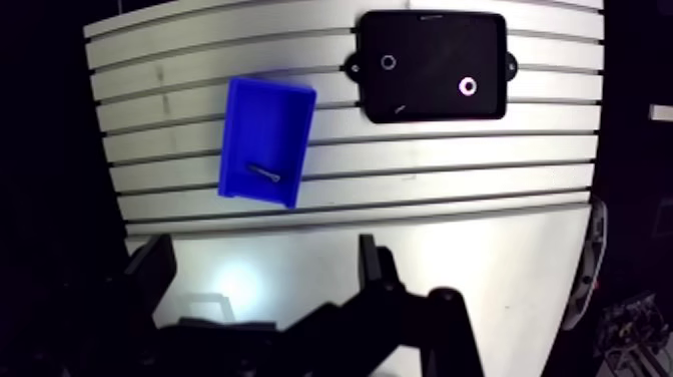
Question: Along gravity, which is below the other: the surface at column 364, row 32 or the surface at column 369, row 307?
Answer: the surface at column 364, row 32

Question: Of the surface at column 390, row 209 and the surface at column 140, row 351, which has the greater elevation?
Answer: the surface at column 140, row 351

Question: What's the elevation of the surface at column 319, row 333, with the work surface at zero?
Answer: approx. 17.3 inches

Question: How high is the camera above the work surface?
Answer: approx. 20.3 inches

